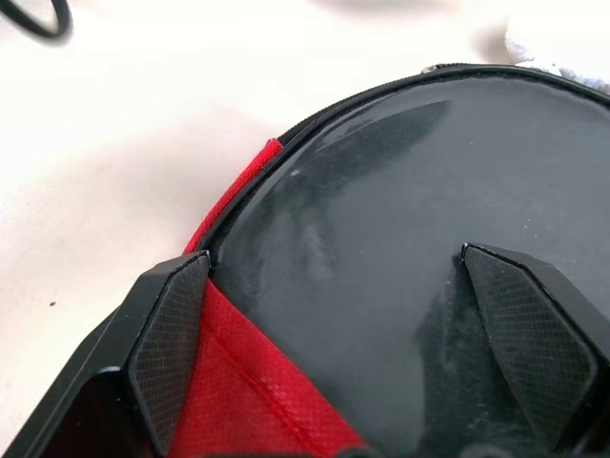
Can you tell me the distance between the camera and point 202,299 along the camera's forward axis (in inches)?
3.61

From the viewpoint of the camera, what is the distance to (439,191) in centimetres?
11.5

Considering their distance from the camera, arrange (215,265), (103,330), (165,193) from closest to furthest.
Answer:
(103,330) → (215,265) → (165,193)

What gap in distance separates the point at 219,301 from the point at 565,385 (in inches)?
2.82

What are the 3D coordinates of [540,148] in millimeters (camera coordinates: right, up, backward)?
(81, 27, -124)

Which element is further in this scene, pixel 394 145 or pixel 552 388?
pixel 394 145

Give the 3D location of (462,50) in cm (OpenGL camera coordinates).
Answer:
(9.1, 9.9, -20.6)

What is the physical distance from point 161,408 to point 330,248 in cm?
5.7

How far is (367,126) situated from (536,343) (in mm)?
80

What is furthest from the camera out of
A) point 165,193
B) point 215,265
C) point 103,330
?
point 165,193

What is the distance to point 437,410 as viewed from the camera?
8.6cm

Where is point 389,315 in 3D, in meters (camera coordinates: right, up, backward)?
(0.023, -0.022, -0.097)

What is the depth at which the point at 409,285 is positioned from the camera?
0.101 m

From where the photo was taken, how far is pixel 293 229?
107 millimetres

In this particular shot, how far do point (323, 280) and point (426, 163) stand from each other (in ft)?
0.170

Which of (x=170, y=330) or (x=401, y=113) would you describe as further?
(x=401, y=113)

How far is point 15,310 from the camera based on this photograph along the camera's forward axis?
0.394 feet

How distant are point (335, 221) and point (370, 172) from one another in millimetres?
21

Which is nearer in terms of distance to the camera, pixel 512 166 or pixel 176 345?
pixel 176 345

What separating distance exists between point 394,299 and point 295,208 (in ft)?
0.122

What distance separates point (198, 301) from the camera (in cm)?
8.9

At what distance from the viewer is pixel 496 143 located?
12.4 cm

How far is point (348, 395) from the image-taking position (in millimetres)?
87
